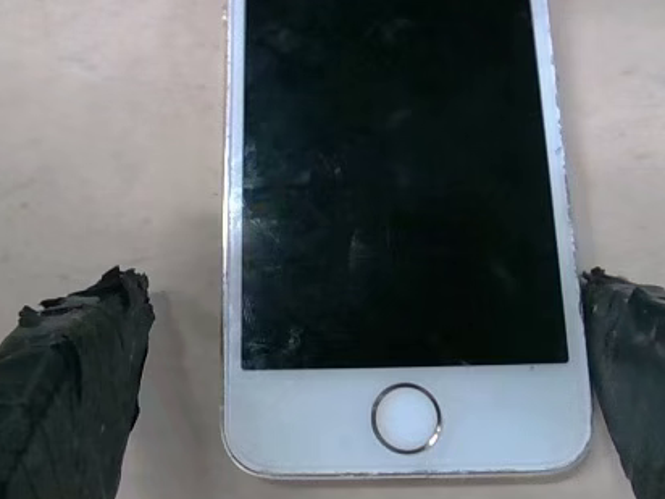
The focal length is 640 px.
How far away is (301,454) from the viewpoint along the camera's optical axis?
0.312 ft

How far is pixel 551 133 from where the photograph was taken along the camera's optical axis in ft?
0.35

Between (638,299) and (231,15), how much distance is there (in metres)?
0.08

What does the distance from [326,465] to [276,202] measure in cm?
4.2

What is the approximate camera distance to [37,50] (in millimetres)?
120

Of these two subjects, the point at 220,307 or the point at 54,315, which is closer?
the point at 54,315

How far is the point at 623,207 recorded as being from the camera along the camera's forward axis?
11.1cm

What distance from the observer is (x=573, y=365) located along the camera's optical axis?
0.10 m

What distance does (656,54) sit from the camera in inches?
4.65

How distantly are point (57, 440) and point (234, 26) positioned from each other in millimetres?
77

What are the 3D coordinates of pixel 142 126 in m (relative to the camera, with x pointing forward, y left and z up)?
(0.115, 0.035, 0.023)

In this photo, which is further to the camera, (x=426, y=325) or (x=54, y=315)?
(x=426, y=325)

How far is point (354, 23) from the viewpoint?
0.11 m

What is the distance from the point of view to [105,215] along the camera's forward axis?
0.366 ft

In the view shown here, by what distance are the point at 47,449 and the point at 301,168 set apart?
5.9cm

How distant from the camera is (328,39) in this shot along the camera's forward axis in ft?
0.36

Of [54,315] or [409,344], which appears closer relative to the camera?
[54,315]

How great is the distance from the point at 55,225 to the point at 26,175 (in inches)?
0.46

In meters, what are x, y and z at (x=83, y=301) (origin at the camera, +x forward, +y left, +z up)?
(0.083, 0.033, -0.007)

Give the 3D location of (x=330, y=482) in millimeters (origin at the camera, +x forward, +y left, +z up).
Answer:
(100, 0, -37)

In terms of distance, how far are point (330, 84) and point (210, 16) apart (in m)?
0.03
